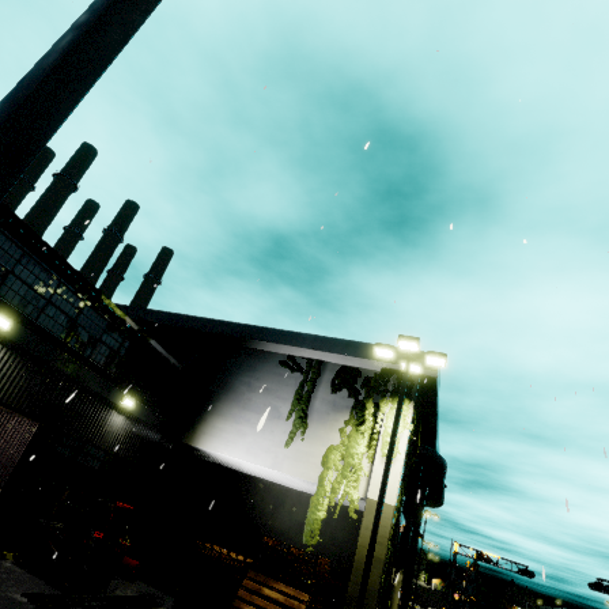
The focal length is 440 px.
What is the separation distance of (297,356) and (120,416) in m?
7.89

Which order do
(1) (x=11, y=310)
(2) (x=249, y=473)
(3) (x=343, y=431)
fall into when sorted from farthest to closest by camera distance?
(2) (x=249, y=473), (3) (x=343, y=431), (1) (x=11, y=310)

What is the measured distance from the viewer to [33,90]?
1.76 metres

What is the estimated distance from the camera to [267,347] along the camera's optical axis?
65.2ft

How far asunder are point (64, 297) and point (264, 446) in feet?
31.9

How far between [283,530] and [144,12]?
21.0m

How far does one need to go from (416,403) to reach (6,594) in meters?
13.5

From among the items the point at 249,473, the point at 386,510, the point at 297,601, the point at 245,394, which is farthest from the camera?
the point at 249,473

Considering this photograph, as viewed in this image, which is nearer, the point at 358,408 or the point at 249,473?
the point at 358,408

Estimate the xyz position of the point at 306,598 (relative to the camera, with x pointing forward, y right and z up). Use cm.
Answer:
(1224, 2, -831)

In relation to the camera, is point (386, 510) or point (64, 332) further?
point (386, 510)

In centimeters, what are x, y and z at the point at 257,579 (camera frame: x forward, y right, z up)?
(1272, -141, -816)

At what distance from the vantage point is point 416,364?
16.3 m

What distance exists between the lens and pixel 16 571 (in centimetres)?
1063

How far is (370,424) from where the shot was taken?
17.2 meters

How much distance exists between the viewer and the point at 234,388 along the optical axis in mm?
19568

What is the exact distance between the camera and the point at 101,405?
14.5 meters

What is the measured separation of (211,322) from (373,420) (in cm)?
870

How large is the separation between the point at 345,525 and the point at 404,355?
8650 millimetres

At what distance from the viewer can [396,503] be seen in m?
15.2

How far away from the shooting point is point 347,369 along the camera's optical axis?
740 inches

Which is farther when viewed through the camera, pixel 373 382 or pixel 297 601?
pixel 373 382

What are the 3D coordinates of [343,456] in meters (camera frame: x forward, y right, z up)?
(16.86, 1.44, -5.86)
